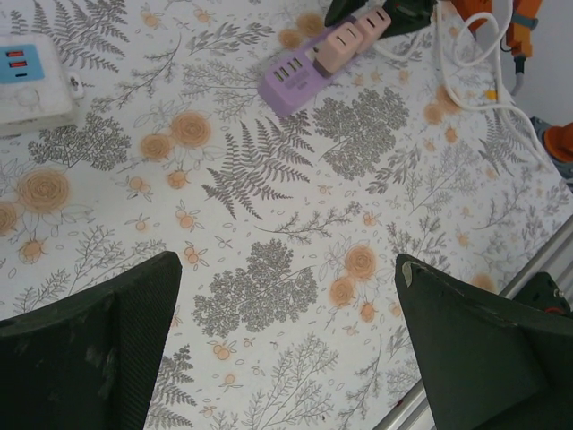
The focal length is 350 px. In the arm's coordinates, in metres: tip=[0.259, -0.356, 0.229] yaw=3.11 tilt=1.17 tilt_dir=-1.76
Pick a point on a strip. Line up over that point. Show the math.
Strip: pixel (295, 75)
Spot straight below the gripper: (216, 289)
Error right in the image ≈ 0.070 m
Error up in the image ≈ 0.234 m
Image right, in the arm's axes = (cos(yaw), sin(yaw)) = (cos(3.11), sin(3.11)) = (-1.000, 0.032)
Image up, in the arm's axes = (-sin(yaw), cos(yaw)) = (-0.032, -1.000)
Move = error right × image right + error up × image up = 0.070 × (-1.000, 0.032) + 0.234 × (-0.032, -1.000) = (-0.077, -0.232) m
New position = tip + move = (0.259, -0.356) + (-0.077, -0.232) = (0.182, -0.588) m
Length of the move = √((-0.077)² + (-0.232)²) = 0.244 m
Lined up already (within 0.02 m)? 0.244 ≥ 0.02, so no
